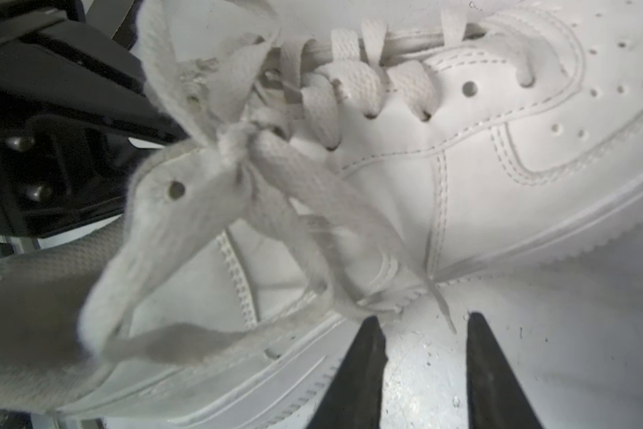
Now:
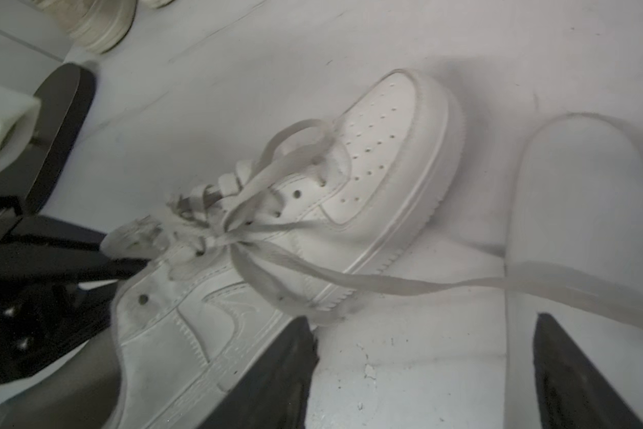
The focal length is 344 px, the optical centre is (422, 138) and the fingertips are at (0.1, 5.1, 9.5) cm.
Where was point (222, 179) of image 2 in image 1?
[336, 34]
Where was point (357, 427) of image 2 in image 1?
[448, 428]
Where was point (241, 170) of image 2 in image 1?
[369, 30]
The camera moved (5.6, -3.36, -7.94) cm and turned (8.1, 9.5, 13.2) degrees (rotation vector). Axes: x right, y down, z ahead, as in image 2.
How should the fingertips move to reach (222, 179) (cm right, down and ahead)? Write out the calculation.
Same point in image 1: (336, 34)
Lens distortion: small
With the camera's turn undone = (336, 34) rotated by (-8.1, -9.5, -13.2) degrees = (259, 110)
Parallax in y = 110 - 179 = -69 px
Pixels from centre = 110 - 138 = -28 px
Depth = (focal length * move down - pixels from centre * move ahead) / parallax = (344 * (-3.36) - (-28) * (-7.94)) / (-69) = (-1155.84 - 222.32) / (-69) = -1378.16 / (-69) = 20.0 cm
Right of the camera = (x - centre x) * depth / focal length = (222 - 422) * 20.0 / 344 = -11.6 cm
Down from the camera = (y - centre y) * depth / focal length = (179 - 138) * 20.0 / 344 = 2.4 cm
Offset = (right, down, depth) - fingertips = (-11.6, 2.4, 20.0) - (0.1, 5.1, 9.5) = (-11.7, -2.7, 10.5) cm
Between the fingers? no
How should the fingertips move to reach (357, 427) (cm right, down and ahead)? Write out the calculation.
Same point in image 1: (448, 428)
Lens distortion: small
With the camera's turn undone = (448, 428) rotated by (-8.1, -9.5, -13.2) degrees = (471, 507)
Parallax in x = 471 - 357 = 114 px
Pixels from centre = 471 - 422 = 49 px
Depth = (focal length * move right - pixels from centre * move ahead) / parallax = (344 * 5.6 - 49 * (-7.94)) / 114 = (1926.4 - (-389.06)) / 114 = 2315.46 / 114 = 20.3 cm
Right of the camera ≈ -3.8 cm
Down from the camera ≈ 15.9 cm
Offset = (right, down, depth) - fingertips = (-3.8, 15.9, 20.3) - (0.1, 5.1, 9.5) = (-3.9, 10.8, 10.8) cm
Between the fingers? no
